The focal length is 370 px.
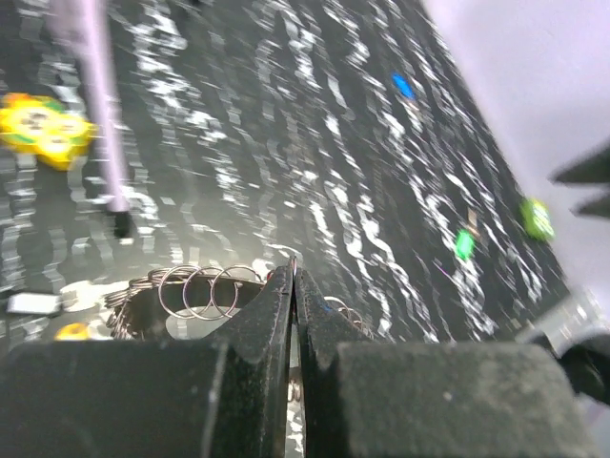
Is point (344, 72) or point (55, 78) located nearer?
point (55, 78)

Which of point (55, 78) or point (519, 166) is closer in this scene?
point (55, 78)

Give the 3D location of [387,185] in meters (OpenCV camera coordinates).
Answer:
(0.131, -0.068, 0.547)

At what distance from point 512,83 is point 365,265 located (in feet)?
1.693

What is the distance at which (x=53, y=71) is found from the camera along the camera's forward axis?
37.9 cm

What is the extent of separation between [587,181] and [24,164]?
0.513 meters

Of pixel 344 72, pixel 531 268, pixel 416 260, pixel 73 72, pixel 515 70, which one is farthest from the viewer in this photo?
pixel 515 70

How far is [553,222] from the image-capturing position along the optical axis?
2.292ft

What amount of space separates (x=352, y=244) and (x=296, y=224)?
80 mm

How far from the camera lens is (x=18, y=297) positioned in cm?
30.3

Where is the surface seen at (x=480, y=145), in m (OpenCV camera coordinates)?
(0.345, -0.163, 0.700)

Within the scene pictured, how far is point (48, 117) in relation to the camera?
344 mm

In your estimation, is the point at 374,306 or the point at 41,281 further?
the point at 374,306

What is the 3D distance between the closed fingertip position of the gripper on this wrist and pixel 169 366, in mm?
110

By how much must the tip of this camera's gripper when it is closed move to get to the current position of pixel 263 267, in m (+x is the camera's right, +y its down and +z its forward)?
(-0.036, 0.021, 0.264)

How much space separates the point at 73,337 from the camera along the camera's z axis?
1.019ft

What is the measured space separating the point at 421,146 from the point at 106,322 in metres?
0.522

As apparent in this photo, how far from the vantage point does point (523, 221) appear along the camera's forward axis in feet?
2.236

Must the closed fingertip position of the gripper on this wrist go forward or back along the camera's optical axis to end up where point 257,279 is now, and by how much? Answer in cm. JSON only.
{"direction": "forward", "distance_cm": 25.7}

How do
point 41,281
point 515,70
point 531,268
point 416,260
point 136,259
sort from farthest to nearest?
point 515,70 > point 531,268 > point 416,260 > point 136,259 > point 41,281

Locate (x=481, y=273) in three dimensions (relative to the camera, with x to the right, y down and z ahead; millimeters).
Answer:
(286, 64, 578)

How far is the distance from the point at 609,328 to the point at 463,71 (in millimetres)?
568

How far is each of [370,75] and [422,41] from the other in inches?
8.16

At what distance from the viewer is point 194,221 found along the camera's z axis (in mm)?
395

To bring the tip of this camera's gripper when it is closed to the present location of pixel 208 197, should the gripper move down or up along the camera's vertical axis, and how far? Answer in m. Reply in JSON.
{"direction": "up", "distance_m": 0.056}

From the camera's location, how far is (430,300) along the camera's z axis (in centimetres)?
51.0

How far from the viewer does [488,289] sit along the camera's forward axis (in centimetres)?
57.3
